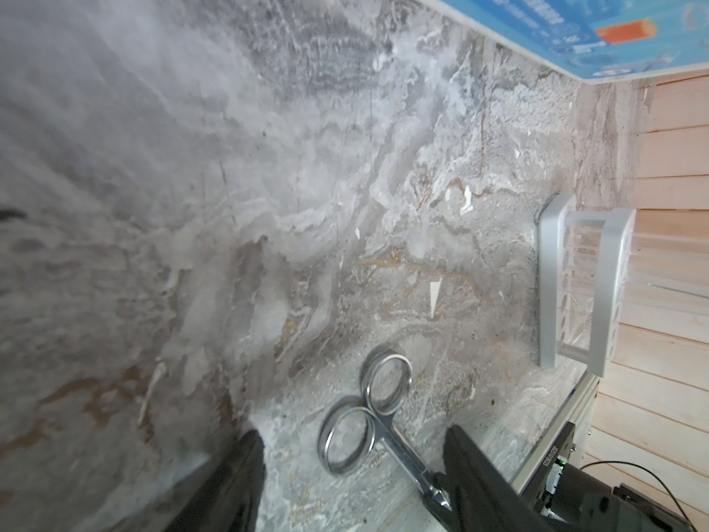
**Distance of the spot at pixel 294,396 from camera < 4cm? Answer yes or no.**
No

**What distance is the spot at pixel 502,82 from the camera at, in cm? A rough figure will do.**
Approximately 16cm.

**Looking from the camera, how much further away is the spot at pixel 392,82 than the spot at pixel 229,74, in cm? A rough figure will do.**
The gap is 4cm.

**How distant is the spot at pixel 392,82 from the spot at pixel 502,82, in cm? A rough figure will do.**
9cm

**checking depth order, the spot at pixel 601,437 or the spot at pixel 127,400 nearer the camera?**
The spot at pixel 127,400, by the look of it.

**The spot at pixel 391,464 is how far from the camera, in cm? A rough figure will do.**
15cm from the camera.

